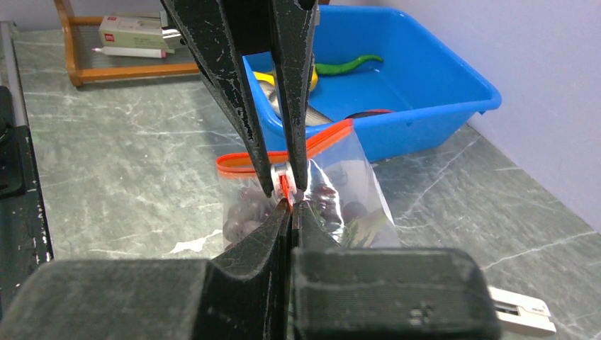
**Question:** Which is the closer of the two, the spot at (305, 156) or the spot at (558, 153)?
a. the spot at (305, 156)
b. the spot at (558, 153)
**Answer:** a

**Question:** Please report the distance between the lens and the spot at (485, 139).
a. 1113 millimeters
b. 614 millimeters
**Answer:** b

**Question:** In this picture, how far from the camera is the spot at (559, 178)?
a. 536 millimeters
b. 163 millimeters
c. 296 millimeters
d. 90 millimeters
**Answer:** a

